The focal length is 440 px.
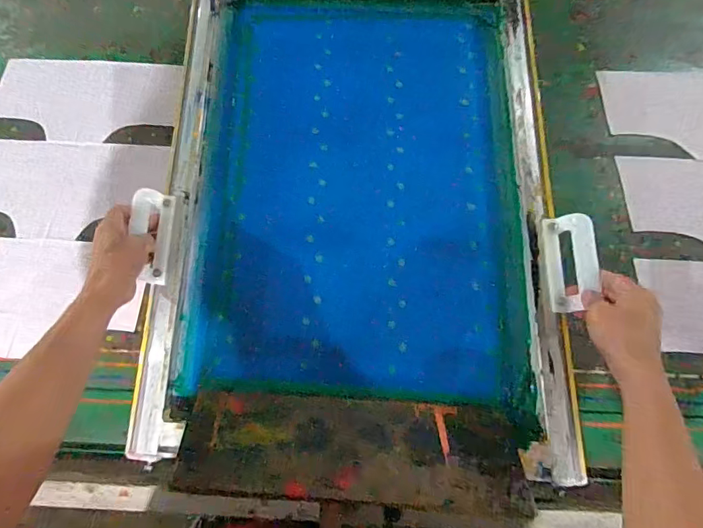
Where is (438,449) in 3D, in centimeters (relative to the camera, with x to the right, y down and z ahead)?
(9.4, 20.4, 52.5)

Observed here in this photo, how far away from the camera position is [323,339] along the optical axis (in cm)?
59.0

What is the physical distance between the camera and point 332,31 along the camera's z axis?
707 millimetres

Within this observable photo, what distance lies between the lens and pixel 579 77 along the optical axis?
30.41 inches

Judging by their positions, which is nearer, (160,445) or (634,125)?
(160,445)

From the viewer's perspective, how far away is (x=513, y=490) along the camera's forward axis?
0.500 m

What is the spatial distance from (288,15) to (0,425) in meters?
0.670

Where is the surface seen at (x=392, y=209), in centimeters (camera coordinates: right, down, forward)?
(5.6, -7.8, 63.9)

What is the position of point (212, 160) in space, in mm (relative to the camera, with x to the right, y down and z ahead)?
(-204, -151, 626)

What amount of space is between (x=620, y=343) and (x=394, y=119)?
0.409 metres

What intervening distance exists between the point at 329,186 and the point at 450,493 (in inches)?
15.82

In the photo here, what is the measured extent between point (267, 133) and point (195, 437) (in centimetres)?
41.9

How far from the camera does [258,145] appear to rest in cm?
64.2

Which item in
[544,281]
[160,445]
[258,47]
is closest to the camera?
[160,445]

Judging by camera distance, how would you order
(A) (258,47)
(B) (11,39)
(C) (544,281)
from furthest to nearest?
(B) (11,39) > (A) (258,47) > (C) (544,281)

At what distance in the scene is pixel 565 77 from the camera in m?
0.779

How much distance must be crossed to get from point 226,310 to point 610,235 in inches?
22.00

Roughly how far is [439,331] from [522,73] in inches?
15.88

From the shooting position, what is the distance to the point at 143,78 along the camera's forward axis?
28.23 inches

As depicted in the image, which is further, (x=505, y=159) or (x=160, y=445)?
(x=505, y=159)

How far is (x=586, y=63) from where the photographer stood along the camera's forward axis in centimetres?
78.1

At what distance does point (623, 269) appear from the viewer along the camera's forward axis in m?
0.667

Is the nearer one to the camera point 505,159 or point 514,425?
point 514,425
